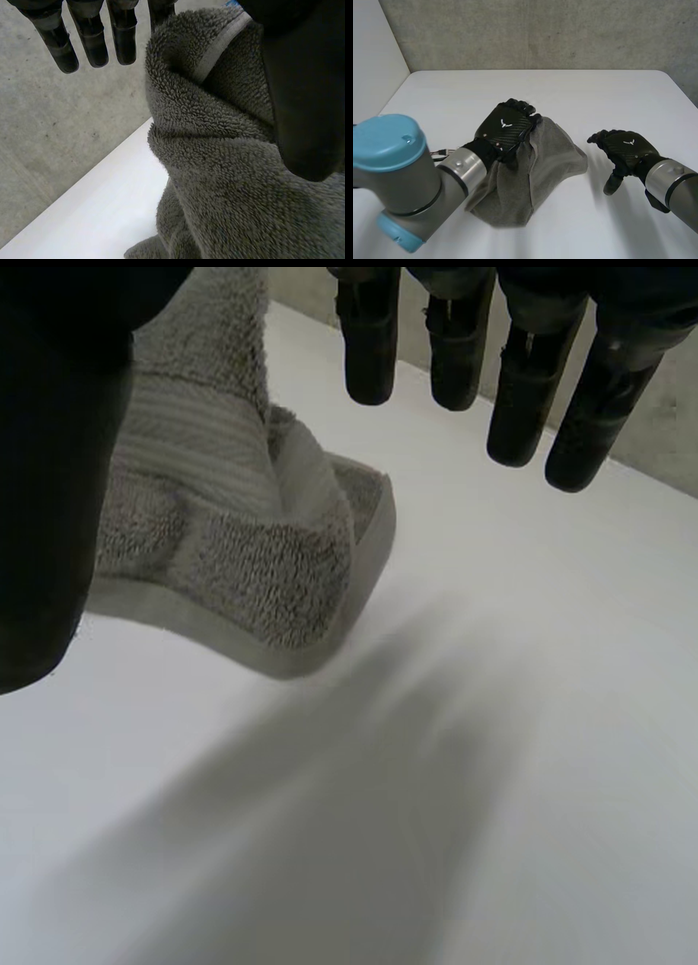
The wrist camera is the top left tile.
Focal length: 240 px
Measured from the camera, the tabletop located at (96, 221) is 428 mm away.
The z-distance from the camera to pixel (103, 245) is 354 mm.
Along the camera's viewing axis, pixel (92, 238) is 389 mm out.
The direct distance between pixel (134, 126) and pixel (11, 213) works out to 428 mm.
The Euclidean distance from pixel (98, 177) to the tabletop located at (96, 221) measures 193 mm.
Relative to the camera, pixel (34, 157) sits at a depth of 605 mm.
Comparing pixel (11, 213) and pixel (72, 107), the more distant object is pixel (72, 107).
